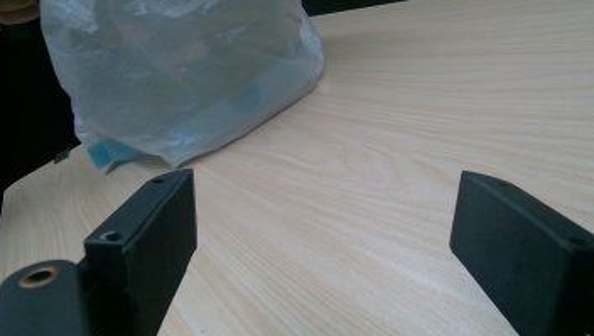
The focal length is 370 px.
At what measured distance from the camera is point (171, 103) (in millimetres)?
326

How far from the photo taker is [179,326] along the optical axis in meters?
0.180

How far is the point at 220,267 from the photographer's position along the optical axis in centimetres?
20.5

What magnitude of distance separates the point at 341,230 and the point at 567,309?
0.430ft

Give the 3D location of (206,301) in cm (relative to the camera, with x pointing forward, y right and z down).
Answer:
(18.7, -4.6, 6.8)

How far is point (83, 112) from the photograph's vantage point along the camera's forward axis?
32.3 cm

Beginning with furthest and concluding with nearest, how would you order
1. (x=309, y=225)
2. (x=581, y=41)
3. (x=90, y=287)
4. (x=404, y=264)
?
(x=581, y=41)
(x=309, y=225)
(x=404, y=264)
(x=90, y=287)

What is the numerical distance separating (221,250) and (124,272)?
15.6cm

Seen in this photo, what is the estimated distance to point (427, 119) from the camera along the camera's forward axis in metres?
0.253

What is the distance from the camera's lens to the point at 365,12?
1.941 ft

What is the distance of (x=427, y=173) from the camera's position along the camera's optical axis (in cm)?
20.7

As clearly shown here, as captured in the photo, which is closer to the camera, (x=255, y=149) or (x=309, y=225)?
(x=309, y=225)

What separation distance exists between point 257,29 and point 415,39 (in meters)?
0.176

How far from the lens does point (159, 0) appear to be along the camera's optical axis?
284 mm

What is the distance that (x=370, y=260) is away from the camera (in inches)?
6.73

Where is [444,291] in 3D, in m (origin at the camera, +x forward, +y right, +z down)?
(0.145, 0.058, 0.048)

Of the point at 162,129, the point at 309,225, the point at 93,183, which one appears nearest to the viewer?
the point at 309,225

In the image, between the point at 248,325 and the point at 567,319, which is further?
the point at 248,325

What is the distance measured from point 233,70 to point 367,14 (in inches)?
13.26

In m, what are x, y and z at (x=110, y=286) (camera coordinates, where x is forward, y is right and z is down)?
(0.066, -0.034, 0.022)

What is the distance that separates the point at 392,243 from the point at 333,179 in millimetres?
71

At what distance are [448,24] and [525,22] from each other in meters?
0.085

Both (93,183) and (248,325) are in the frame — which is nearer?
(248,325)
